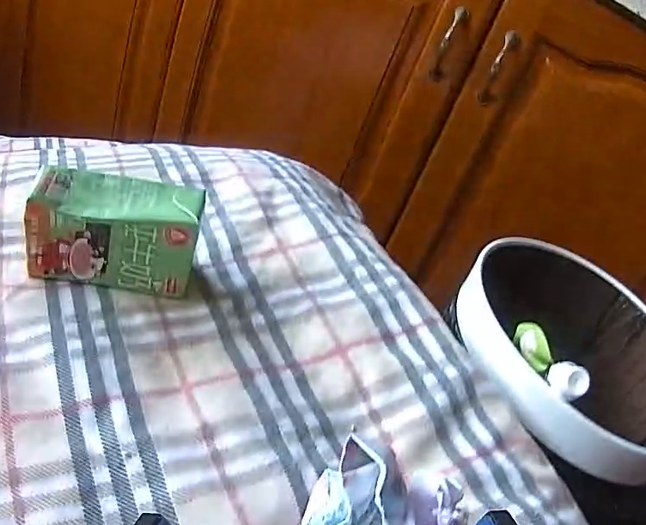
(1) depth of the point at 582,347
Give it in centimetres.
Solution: 42.4 centimetres
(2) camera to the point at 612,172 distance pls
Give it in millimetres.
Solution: 640 millimetres
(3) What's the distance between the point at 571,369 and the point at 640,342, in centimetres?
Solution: 19.7 centimetres
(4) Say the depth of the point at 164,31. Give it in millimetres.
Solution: 813 millimetres
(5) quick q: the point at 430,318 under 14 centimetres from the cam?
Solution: no
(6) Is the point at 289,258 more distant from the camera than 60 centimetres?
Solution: no
